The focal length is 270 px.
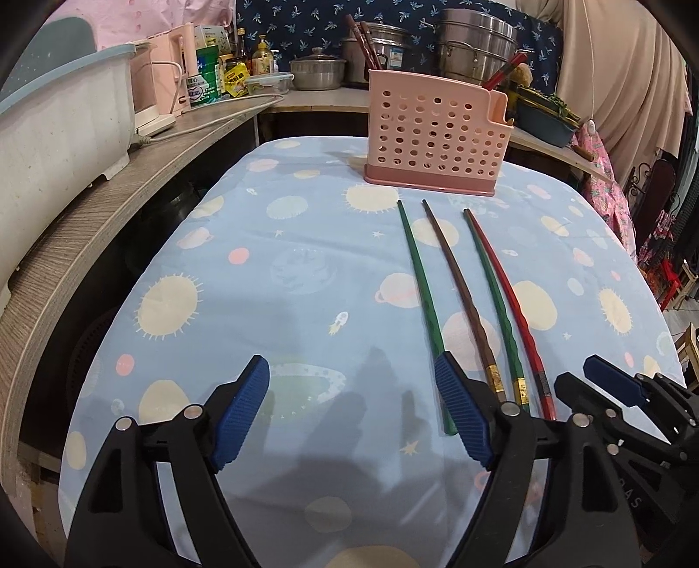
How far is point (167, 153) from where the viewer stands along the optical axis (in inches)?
10.46

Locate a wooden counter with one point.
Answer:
(88, 236)

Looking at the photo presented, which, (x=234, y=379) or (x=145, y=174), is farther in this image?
(x=145, y=174)

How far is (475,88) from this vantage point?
216mm

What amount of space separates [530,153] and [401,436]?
0.886 metres

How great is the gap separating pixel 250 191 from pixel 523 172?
48.3cm

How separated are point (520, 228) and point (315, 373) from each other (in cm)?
28.5

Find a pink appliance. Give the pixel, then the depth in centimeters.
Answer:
(164, 88), 37.1 centimeters

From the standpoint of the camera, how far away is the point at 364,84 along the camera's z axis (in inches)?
28.32

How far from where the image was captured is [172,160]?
9.54 inches

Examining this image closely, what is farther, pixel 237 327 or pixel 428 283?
pixel 428 283

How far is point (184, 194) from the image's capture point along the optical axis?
436 mm

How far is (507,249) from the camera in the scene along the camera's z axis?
0.806 feet

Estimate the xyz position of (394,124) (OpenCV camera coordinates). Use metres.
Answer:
(0.050, -0.183, 0.267)

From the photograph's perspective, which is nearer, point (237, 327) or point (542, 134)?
point (237, 327)

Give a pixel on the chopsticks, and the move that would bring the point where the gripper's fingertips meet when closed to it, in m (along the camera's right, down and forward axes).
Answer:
[467, 300], offset (0.093, -0.021, 0.067)

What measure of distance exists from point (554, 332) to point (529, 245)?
0.383ft

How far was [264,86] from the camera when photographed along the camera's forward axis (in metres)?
0.597

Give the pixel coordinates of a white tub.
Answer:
(53,127)

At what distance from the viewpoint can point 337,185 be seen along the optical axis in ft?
1.031

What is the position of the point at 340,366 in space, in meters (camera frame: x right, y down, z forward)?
(-0.007, 0.052, 0.164)
